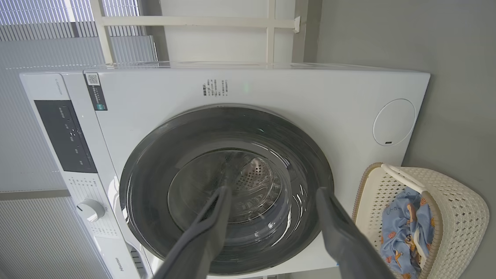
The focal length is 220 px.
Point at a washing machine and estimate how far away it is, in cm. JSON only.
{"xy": [164, 130], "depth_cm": 37.8}
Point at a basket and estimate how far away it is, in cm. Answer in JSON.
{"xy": [458, 207], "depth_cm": 33.5}
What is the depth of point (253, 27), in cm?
106.1
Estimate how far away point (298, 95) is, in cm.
41.7
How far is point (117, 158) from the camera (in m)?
0.429
